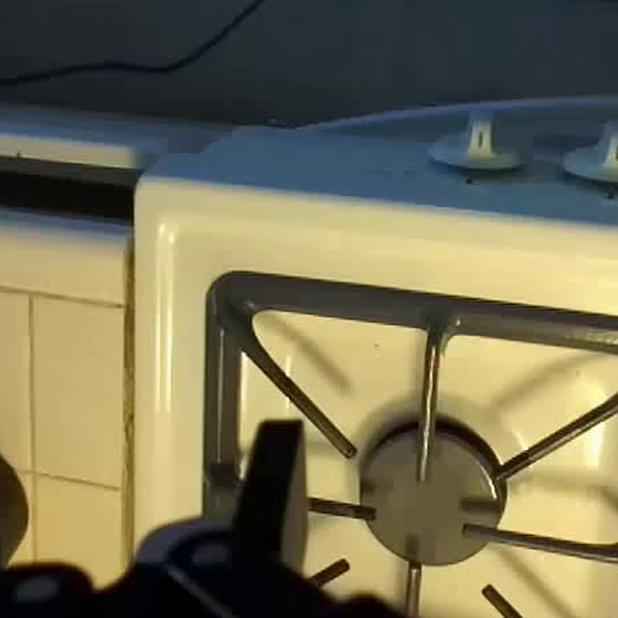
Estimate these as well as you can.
[INFO] the different burner at [427, 511] width: 0.071 meters
